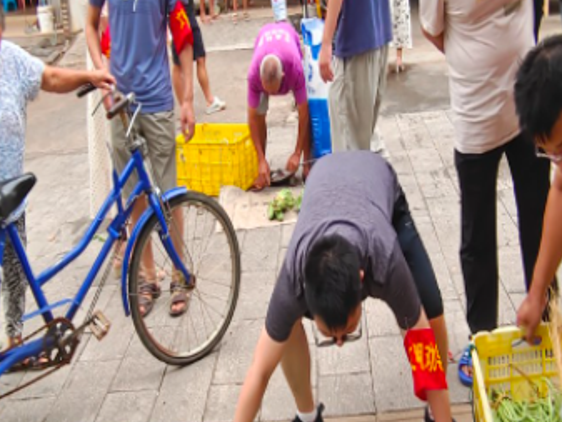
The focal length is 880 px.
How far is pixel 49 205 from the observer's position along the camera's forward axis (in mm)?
6847

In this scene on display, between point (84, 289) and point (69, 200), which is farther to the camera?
point (69, 200)

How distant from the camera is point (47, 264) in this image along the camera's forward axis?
566cm

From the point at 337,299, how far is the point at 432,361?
54 centimetres

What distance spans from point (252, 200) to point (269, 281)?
4.52 ft

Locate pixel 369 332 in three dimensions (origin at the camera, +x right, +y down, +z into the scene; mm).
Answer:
(438, 604, 4349)

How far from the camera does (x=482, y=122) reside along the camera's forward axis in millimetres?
3463

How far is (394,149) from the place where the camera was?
283 inches

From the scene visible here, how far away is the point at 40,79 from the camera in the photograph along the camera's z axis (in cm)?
374

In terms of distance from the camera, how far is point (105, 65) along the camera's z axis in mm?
4958

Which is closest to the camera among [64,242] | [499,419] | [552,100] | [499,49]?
[552,100]

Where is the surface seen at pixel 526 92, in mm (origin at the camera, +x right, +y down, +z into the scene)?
(572, -275, 2056)

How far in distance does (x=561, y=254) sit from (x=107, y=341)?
8.29 ft

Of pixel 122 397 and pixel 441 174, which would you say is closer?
pixel 122 397

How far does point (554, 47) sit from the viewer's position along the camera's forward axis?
81.5 inches

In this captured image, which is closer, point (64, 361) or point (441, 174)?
point (64, 361)

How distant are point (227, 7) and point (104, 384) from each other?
10.9 meters

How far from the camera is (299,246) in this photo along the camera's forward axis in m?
2.64

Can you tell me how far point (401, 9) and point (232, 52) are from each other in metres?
2.55

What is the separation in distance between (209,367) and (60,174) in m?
4.02

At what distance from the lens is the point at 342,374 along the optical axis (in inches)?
156

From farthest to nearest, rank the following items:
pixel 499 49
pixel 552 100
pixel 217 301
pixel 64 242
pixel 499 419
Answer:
pixel 64 242
pixel 217 301
pixel 499 49
pixel 499 419
pixel 552 100

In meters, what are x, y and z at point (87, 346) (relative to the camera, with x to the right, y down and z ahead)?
(-1.00, 0.70, 4.55)
